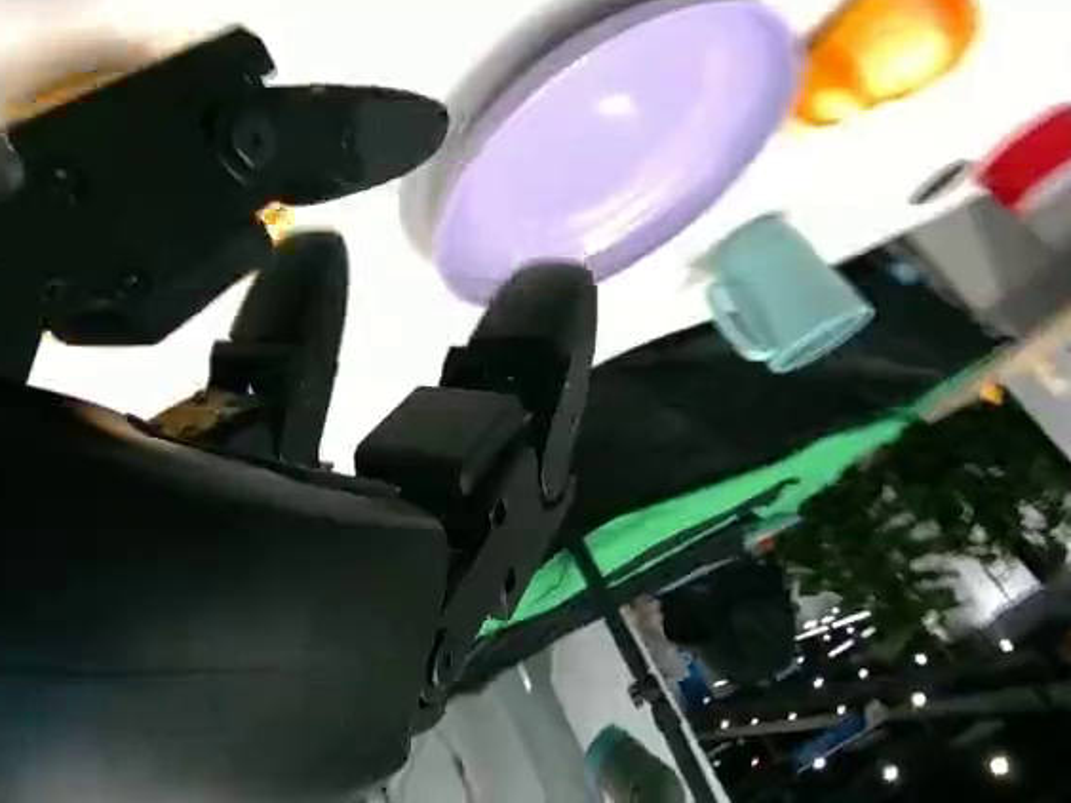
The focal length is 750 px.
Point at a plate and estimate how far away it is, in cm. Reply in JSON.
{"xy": [617, 136], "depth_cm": 36.4}
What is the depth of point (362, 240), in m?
0.34
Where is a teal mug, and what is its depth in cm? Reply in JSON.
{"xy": [775, 290], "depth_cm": 52.7}
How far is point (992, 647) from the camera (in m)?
3.84
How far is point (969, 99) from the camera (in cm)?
53.2
